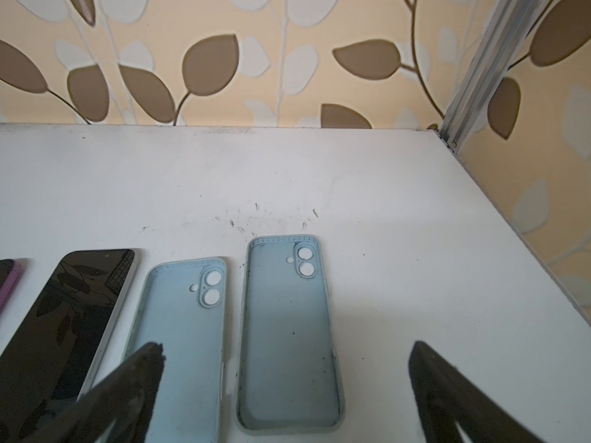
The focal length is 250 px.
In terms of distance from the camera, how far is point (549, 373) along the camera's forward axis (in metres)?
0.200

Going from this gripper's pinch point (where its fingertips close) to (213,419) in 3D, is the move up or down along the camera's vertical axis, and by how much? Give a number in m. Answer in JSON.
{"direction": "down", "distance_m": 0.076}

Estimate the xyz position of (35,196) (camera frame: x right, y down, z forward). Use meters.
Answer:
(-0.325, -0.029, 0.294)

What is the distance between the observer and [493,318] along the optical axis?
22.5 centimetres

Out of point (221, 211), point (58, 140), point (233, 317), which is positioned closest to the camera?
point (233, 317)

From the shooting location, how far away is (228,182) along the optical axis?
0.329 m

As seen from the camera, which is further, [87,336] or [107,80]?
[107,80]

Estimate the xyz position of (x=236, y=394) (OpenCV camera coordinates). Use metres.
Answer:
(-0.041, 0.112, 0.173)

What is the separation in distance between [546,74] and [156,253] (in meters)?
0.518

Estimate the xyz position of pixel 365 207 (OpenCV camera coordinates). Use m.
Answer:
(0.085, -0.017, 0.310)

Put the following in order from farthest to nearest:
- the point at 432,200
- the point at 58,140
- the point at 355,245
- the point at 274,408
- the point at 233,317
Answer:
1. the point at 58,140
2. the point at 432,200
3. the point at 355,245
4. the point at 233,317
5. the point at 274,408

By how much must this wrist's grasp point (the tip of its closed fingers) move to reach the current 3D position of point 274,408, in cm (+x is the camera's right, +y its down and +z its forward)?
(-0.9, 7.0, 7.5)

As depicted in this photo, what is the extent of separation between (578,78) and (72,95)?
2.394 feet

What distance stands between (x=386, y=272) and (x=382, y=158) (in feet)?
0.642

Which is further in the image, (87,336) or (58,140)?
(58,140)

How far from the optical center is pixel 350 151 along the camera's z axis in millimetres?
391

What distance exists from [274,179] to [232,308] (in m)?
0.175

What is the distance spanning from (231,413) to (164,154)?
0.332 metres

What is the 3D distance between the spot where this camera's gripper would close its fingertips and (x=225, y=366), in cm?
11.7

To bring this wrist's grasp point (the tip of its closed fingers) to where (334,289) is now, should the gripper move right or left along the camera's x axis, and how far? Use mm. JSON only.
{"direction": "right", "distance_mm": 41}

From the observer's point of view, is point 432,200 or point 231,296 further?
point 432,200

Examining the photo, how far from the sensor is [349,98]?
1.431 ft

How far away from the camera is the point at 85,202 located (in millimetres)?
292

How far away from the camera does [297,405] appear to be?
0.172 meters

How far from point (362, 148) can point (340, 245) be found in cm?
19.3

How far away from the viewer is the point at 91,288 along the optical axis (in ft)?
0.692

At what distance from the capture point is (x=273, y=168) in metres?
0.354
